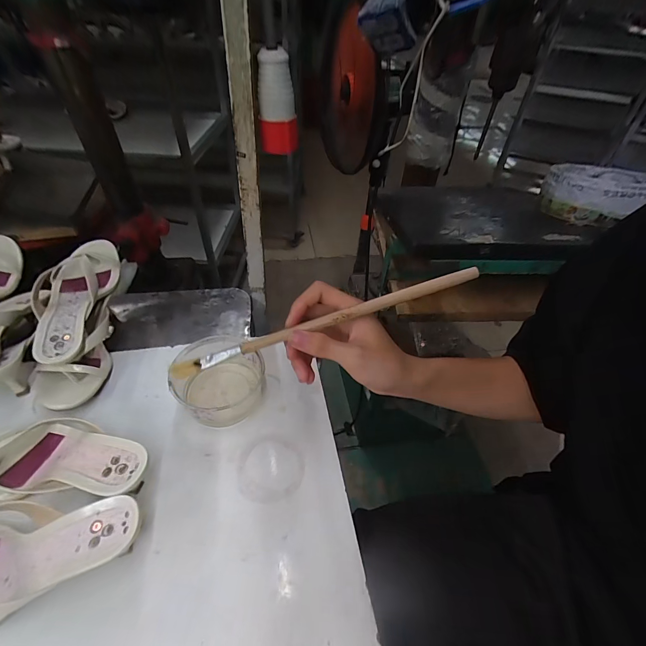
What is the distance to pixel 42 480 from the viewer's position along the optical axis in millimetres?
359

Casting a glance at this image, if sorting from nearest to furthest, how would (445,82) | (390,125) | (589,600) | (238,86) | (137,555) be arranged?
(589,600)
(137,555)
(238,86)
(445,82)
(390,125)

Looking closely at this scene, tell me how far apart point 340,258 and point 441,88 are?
4.436 feet

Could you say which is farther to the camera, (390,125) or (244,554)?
(390,125)

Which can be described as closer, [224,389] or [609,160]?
[224,389]

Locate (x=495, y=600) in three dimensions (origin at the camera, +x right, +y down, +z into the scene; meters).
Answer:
(0.164, 0.264, 0.323)

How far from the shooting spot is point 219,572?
0.343 metres

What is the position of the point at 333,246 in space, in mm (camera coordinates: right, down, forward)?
(58, -432, 1921)

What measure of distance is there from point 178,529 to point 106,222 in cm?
73.5

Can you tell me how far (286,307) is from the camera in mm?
1933

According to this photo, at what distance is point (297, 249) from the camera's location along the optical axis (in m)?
2.005

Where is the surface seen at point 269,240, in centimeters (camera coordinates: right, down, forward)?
(-30.3, -47.0, 192.3)

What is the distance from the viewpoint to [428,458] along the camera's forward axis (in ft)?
3.419

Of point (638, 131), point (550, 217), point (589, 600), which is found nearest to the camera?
point (589, 600)

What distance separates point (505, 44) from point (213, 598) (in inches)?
29.49

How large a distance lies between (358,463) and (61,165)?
110.6cm

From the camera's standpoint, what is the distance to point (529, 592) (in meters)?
0.314

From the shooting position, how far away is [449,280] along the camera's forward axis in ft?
0.910

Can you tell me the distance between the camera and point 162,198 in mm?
1389

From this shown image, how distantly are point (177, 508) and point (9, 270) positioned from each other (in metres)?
0.476

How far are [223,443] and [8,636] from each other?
23.6 centimetres

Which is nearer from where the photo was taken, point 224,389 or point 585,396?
point 585,396

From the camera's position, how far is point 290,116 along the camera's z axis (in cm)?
46.9
